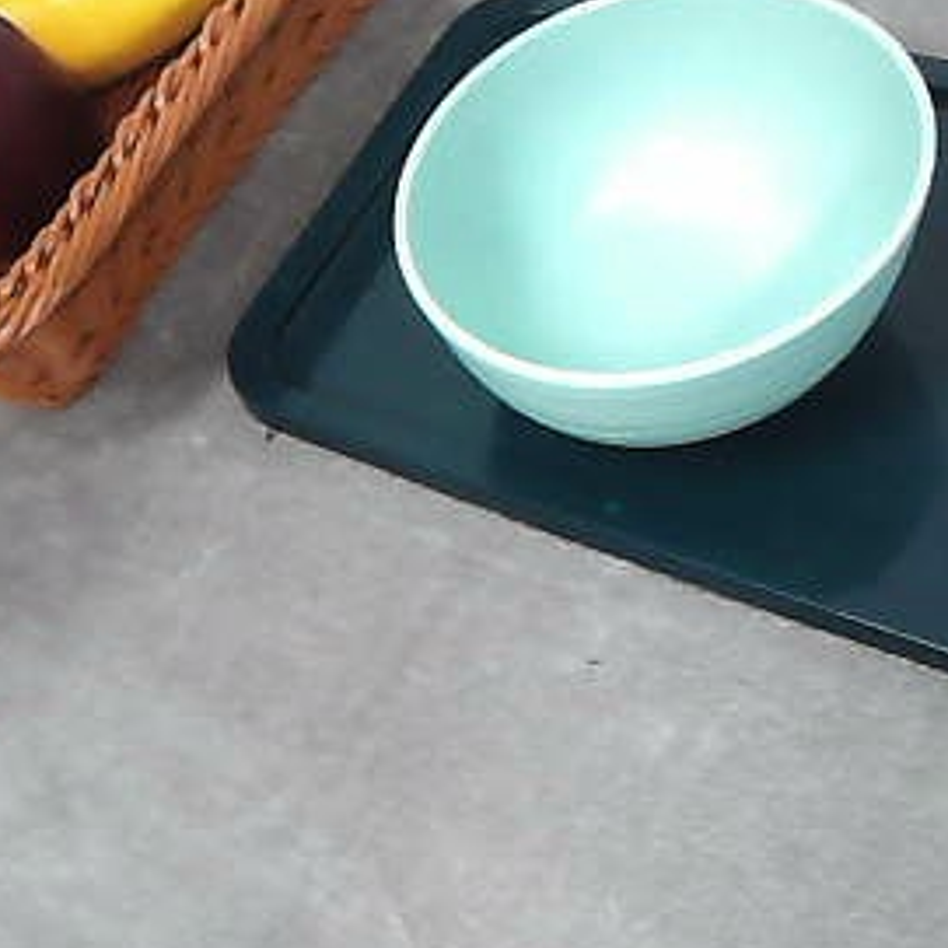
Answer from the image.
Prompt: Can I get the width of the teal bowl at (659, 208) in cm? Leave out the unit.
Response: 12.1

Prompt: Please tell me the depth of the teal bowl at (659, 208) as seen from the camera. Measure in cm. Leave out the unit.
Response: 40.9

